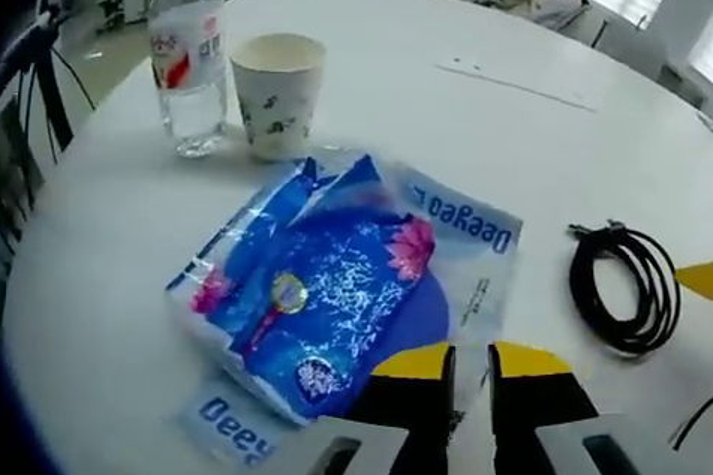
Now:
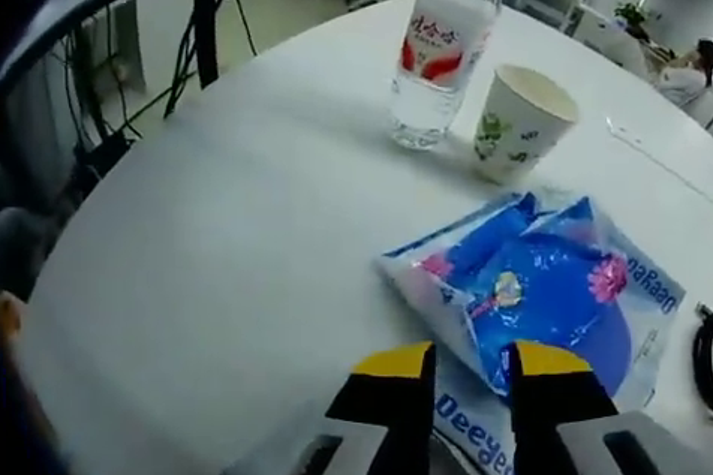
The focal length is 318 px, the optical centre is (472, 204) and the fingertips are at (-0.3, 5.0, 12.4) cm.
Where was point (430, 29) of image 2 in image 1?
[158, 43]
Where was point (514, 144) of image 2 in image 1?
[264, 117]
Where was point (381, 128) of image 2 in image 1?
[173, 146]
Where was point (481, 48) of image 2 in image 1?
[210, 37]
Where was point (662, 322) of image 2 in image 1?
[498, 265]
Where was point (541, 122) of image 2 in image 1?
[276, 83]
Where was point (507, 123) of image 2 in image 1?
[247, 99]
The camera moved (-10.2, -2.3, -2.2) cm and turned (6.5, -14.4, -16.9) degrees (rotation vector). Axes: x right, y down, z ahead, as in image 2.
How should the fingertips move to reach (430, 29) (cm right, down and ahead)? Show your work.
Match in image 1: (158, 43)
Lens distortion: too large to triangulate
Depth by eye ≈ 17.9 cm
Right of the camera ≈ -2.6 cm
Down from the camera ≈ -11.1 cm
Offset = (right, down, depth) − fingertips = (-2.6, -11.1, 17.9) − (-0.3, 5.0, 12.4) = (-2.3, -16.1, 5.5) cm
Between the fingers? no
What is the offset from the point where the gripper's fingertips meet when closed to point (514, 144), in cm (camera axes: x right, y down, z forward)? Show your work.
Match in image 1: (264, 117)
Lens distortion: too large to triangulate
Depth by eye ≈ 22.7 cm
Right of the camera = (x − centre x) × depth / focal length = (514 − 472) × 22.7 / 318 = 3.0 cm
Down from the camera = (y − centre y) × depth / focal length = (144 − 204) × 22.7 / 318 = -4.3 cm
Offset = (right, down, depth) − fingertips = (3.0, -4.3, 22.7) − (-0.3, 5.0, 12.4) = (3.3, -9.3, 10.3) cm
Between the fingers? no
